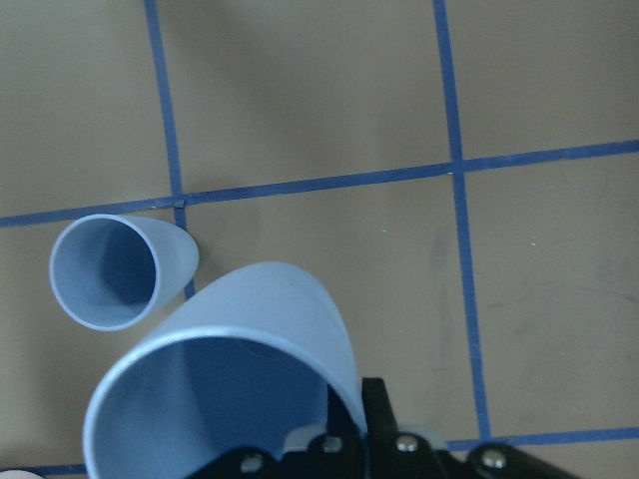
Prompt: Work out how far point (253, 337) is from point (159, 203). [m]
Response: 0.321 meters.

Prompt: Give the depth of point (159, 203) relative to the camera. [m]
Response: 0.414 meters.

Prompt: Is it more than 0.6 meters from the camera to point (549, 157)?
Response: No.

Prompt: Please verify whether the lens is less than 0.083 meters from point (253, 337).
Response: No.

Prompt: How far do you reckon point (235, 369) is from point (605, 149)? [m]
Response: 0.342 meters.

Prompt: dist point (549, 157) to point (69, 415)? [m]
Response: 0.489 meters.

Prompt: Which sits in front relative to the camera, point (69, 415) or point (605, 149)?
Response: Point (605, 149).

